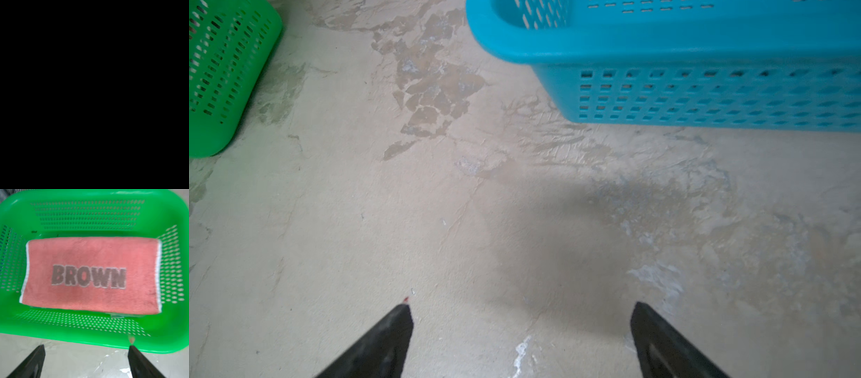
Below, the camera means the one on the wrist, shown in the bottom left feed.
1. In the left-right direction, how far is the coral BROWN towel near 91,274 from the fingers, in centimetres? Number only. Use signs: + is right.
1.3
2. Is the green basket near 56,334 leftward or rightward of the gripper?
left
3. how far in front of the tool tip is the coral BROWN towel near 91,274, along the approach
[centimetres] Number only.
13.1
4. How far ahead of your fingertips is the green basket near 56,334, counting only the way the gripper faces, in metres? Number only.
0.047
